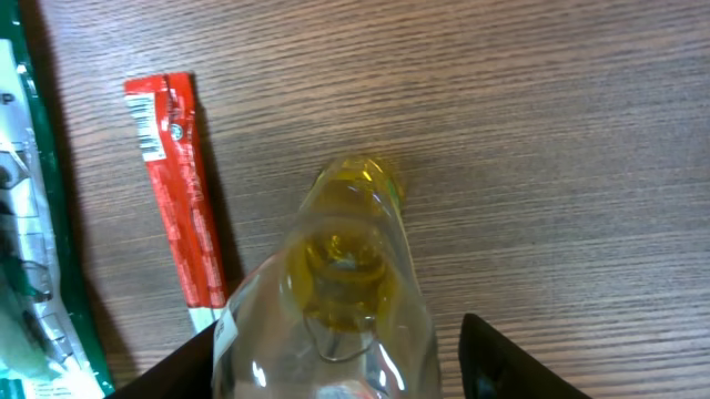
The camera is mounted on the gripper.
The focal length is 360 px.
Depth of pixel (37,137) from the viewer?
Depth: 17.9 cm.

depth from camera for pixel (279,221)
Maybe 19.4 cm.

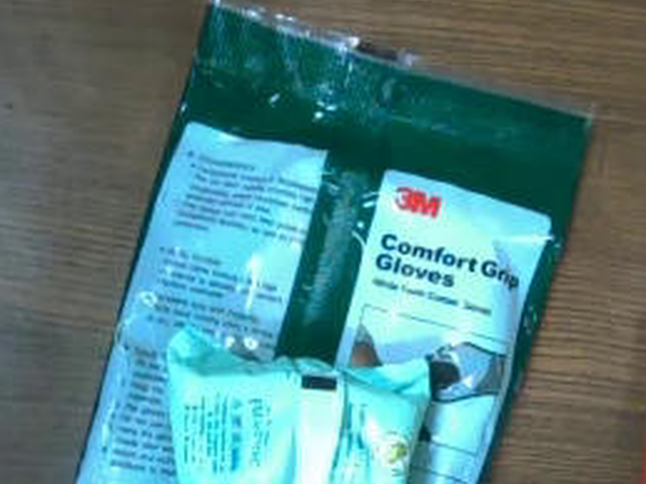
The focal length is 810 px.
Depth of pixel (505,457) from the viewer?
Depth: 27.3 cm.

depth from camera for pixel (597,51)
Maybe 29.5 cm.

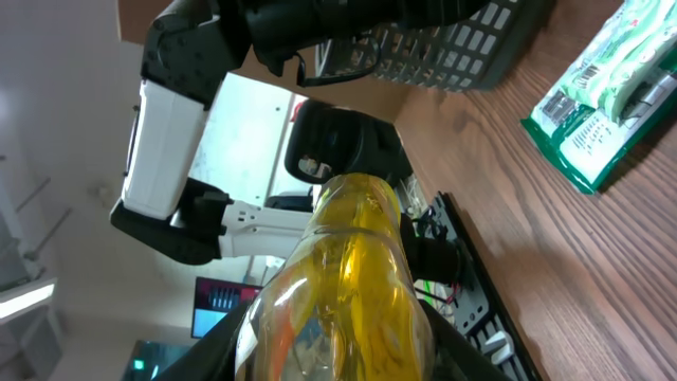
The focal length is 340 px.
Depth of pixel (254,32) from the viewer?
Depth: 24.6 cm.

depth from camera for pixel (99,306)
Maybe 341.4 cm.

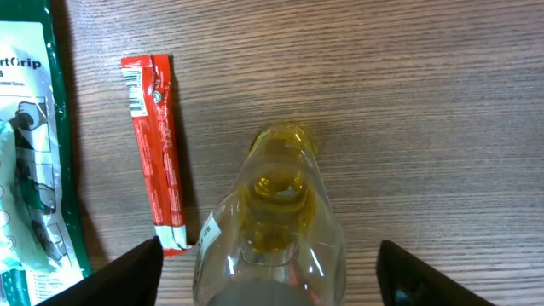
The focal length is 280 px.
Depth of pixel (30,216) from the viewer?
Depth: 19.9 cm.

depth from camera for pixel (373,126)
Maybe 18.8 cm.

